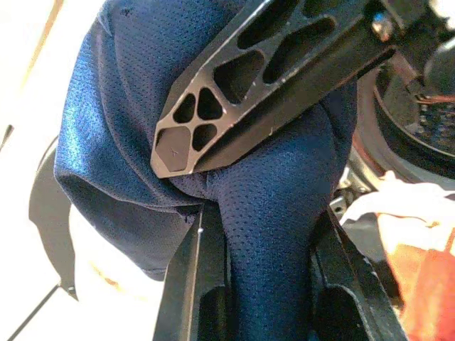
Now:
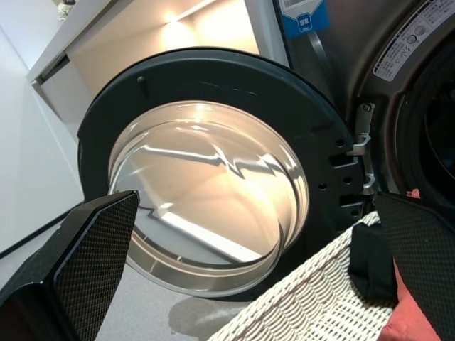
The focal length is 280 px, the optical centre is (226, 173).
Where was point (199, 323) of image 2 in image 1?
out of view
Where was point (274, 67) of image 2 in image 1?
hidden
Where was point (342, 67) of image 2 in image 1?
hidden
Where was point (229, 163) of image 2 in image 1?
hidden
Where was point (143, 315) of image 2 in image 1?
out of view
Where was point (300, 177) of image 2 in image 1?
hidden
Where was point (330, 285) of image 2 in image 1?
hidden
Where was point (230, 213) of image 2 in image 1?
hidden
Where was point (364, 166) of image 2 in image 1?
hidden
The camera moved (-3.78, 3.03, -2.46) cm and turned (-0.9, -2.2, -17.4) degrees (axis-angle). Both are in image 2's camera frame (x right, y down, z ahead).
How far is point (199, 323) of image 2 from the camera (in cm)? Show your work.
Match in image 1: out of view, so can't triangulate
Estimated depth ≈ 74.9 cm
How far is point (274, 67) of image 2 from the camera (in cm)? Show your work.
Match in image 1: hidden, so can't triangulate
Estimated depth ≈ 32.8 cm
